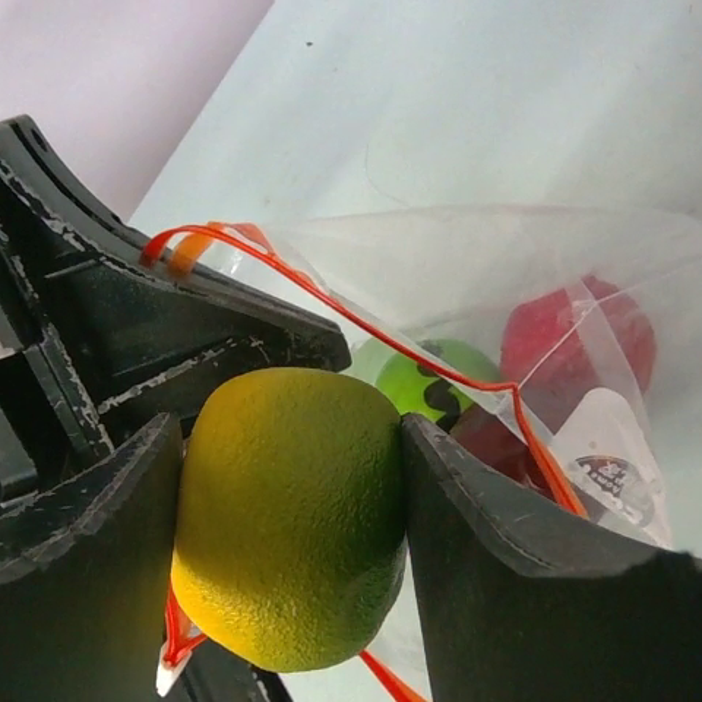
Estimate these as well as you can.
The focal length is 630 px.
* **distance from fingertips to the yellow-green fruit seen at (293, 511):** 2.8 cm.
